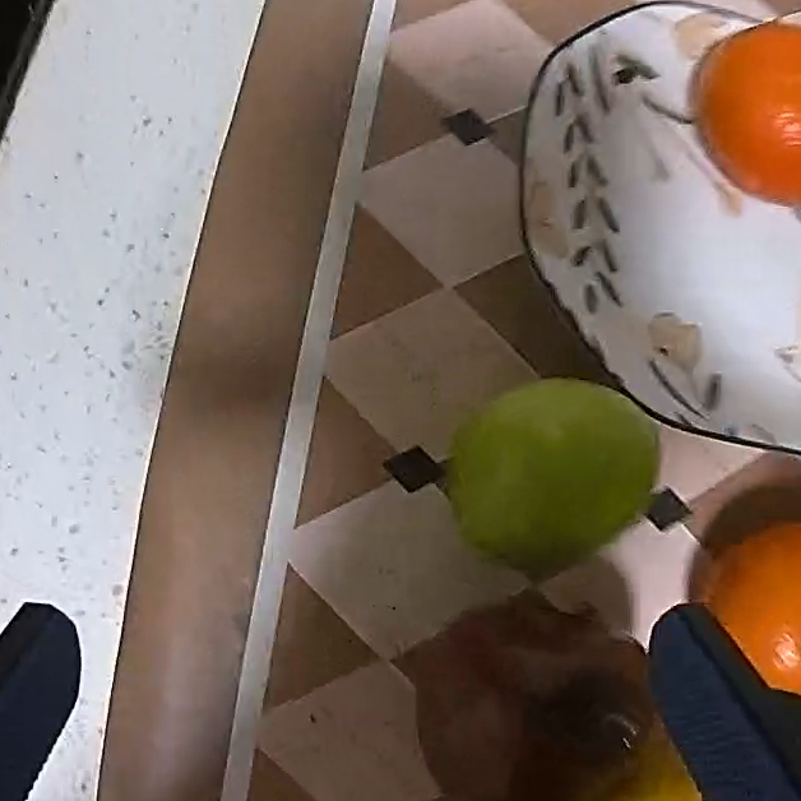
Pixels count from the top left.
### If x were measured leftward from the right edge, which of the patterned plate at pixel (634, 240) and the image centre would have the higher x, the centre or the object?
the centre

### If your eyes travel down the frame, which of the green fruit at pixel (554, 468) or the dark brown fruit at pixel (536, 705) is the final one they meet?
the dark brown fruit

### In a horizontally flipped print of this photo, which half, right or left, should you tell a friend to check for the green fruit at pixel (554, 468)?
left

